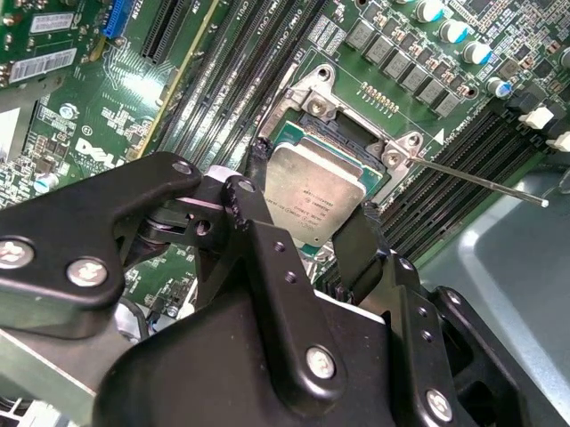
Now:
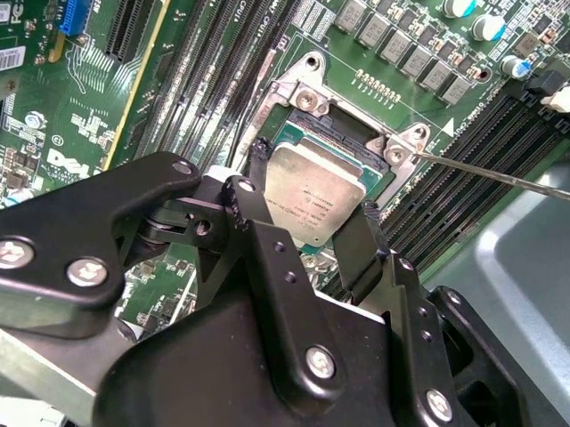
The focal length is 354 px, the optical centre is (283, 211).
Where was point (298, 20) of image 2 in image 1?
[314, 36]
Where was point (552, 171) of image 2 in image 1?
[527, 179]
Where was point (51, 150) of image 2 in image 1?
[80, 139]
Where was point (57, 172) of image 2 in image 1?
[83, 159]
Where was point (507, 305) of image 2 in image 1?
[483, 295]
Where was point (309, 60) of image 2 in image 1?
[321, 72]
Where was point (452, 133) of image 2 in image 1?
[442, 142]
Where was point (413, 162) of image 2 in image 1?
[407, 165]
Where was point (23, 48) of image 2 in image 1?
[75, 49]
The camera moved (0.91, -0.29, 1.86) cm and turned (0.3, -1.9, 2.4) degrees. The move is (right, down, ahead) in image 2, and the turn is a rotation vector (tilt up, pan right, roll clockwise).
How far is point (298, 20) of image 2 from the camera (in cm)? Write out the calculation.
Match in image 1: (314, 36)
Lens distortion: small
Corrected for the turn = (314, 36) rotated by (-0.3, 1.9, -2.4) degrees = (318, 36)
Parallax in x = 318 - 298 = 20 px
Pixels from centre = 318 - 283 = 35 px
Depth = (focal length × move right - pixels from centre × move ahead) / parallax = (354 × 0.91 - 35 × 1.86) / 20 = (322.14 - 65.1) / 20 = 257.04 / 20 = 12.9 cm
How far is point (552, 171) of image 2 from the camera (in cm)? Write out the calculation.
Match in image 1: (527, 179)
Lens distortion: small
Corrected for the turn = (527, 179) rotated by (-0.3, 1.9, -2.4) degrees = (543, 169)
Parallax in x = 543 - 552 = -9 px, too small to triangulate
Estimated depth ≈ 16.2 cm
